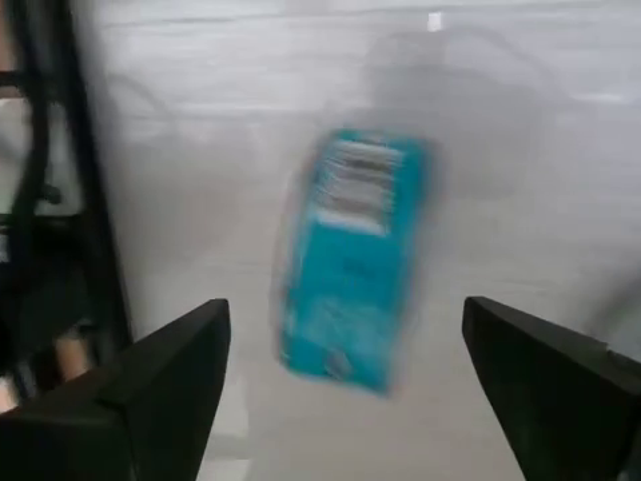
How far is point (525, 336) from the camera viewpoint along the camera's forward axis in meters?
0.08

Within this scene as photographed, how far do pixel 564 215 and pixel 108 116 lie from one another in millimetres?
201

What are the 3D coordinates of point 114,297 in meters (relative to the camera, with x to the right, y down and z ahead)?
(-0.104, 0.029, 0.213)

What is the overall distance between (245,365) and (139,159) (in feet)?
0.39

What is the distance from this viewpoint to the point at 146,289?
0.738 ft

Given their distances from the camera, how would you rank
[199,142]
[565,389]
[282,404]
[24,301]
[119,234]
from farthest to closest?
1. [282,404]
2. [119,234]
3. [199,142]
4. [24,301]
5. [565,389]

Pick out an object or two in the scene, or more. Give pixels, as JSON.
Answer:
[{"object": "blue-labelled tin", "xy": [353, 258]}]

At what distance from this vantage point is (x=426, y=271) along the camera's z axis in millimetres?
195

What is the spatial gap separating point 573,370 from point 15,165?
207mm

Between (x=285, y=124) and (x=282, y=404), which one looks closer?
(x=285, y=124)

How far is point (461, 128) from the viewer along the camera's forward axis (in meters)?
0.17

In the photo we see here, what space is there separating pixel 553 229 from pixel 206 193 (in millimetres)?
151

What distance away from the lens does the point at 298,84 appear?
0.577ft

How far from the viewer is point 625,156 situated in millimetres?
166

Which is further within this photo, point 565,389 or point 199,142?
point 199,142

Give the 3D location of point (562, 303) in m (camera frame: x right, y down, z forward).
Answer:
(0.105, 0.027, 0.190)

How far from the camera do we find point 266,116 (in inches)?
7.20

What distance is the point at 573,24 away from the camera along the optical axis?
154 mm
